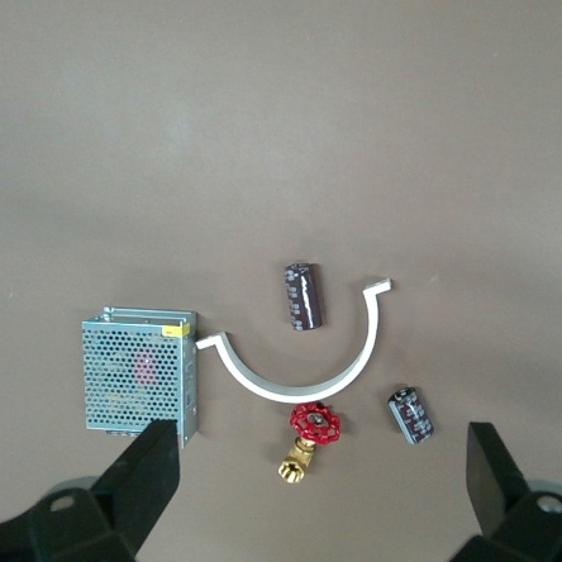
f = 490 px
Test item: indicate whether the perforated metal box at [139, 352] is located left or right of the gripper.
left
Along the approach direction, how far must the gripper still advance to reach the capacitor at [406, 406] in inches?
11.9 inches
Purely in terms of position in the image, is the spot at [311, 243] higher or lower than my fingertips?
higher
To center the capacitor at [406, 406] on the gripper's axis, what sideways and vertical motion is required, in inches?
2.4 inches right, 4.0 inches down
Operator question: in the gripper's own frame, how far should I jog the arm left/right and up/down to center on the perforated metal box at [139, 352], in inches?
7.7 inches left, 1.9 inches down
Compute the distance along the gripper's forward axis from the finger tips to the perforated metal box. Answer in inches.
11.8 inches
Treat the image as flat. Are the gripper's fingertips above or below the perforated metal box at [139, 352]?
below
